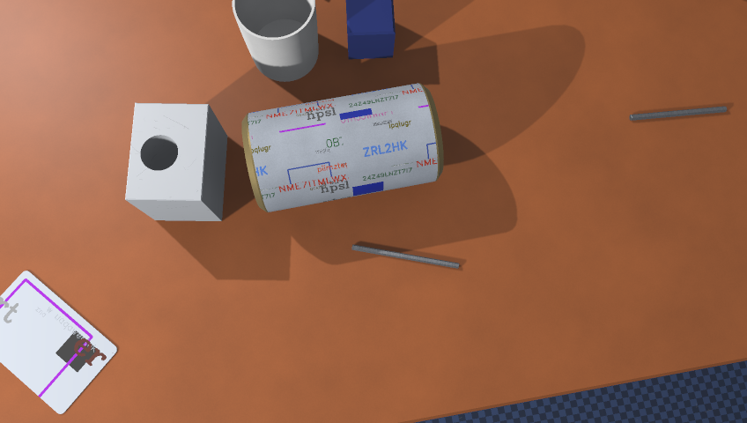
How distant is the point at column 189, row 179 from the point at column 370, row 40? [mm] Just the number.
159
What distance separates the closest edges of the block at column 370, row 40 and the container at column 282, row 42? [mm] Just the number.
20
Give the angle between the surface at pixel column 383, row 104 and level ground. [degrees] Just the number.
23
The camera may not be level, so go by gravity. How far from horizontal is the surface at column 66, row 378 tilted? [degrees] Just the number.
0
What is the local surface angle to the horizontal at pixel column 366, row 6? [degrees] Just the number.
0
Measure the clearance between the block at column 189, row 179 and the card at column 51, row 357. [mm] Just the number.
79
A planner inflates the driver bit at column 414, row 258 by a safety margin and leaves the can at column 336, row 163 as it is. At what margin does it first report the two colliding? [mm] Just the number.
34
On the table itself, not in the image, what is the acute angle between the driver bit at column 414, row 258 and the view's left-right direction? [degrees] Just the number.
10
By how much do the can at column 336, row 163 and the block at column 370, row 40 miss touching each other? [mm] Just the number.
40
